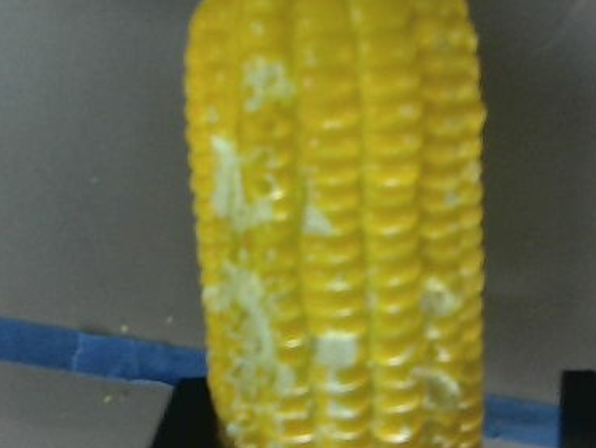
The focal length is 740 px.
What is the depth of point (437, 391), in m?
0.113
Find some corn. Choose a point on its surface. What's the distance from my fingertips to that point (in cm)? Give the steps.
Where the fingertips would meet: at (384, 404), depth ≈ 16.0 cm
Corn: at (335, 113), depth ≈ 10.4 cm
Forward = object depth − fingertip depth = 10.4 − 16.0 = -5.6 cm
Right of the fingertips ≈ -1.1 cm
Down from the fingertips ≈ -6.2 cm
Distance = √(forward² + right² + down²) = √((-5.6)² + (-1.1)² + (-6.2)²) = 8.4 cm
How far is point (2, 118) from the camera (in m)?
0.154
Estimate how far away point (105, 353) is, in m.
0.160
